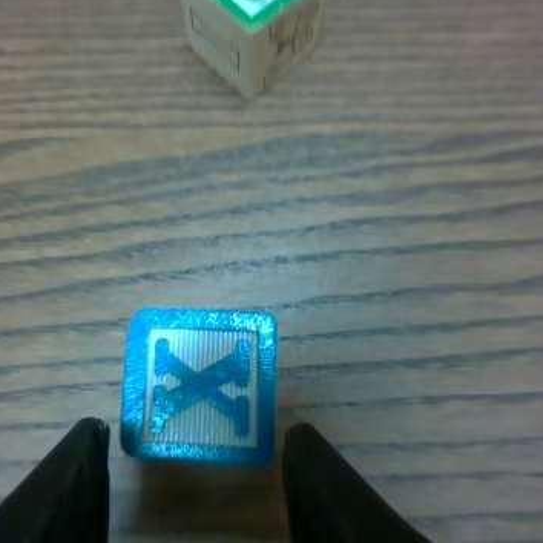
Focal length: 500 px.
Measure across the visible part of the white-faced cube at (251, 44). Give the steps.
Actual size ≈ 3.7 cm
Edges: (190, 44), (315, 44)
Size in pixels = 315 - 190 = 125 px
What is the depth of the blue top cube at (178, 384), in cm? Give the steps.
Actual size ≈ 2.9 cm
Edges: (122, 383), (274, 388)
Size in pixels = √((274 - 122)² + (388 - 383)²) = 152 px
Distance = focal length × actual size / size in pixels = 500 × 2.9 / 152 = 9.5 cm
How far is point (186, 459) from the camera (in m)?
0.09
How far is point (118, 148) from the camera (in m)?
0.15
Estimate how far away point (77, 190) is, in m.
0.14
